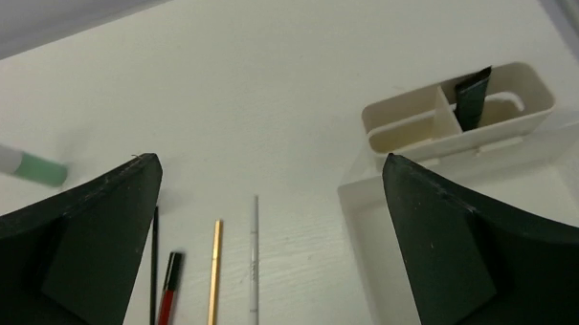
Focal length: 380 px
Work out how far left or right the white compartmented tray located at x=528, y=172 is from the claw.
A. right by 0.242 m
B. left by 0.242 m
A.
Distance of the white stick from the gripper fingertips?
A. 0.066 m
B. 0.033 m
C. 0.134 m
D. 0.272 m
D.
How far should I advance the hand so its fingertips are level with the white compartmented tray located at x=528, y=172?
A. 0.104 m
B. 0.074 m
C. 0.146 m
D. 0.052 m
A.
